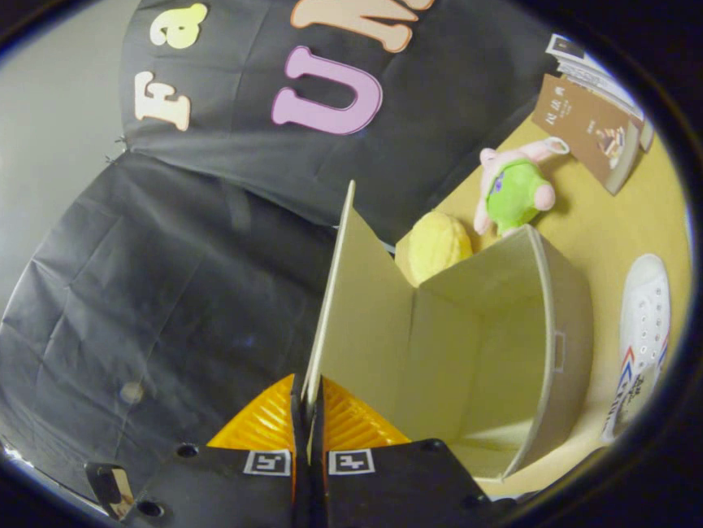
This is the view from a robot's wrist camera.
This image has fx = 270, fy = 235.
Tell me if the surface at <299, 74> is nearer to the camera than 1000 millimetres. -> yes
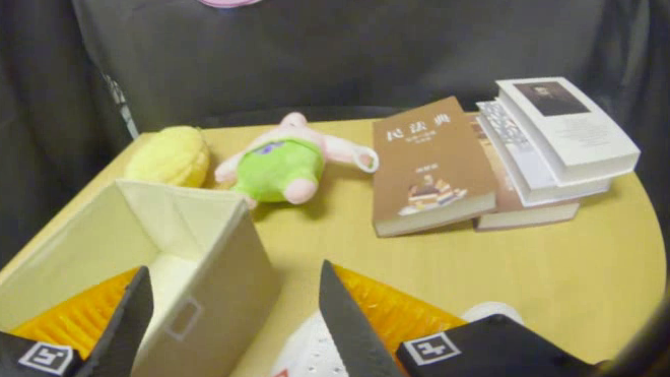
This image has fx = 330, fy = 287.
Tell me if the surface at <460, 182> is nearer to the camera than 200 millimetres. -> no
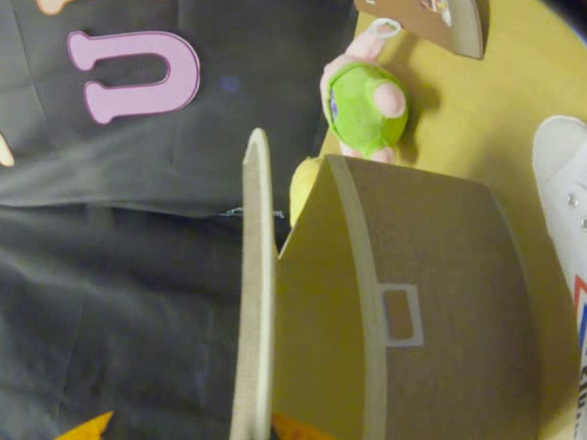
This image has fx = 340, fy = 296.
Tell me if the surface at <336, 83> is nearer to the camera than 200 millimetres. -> no
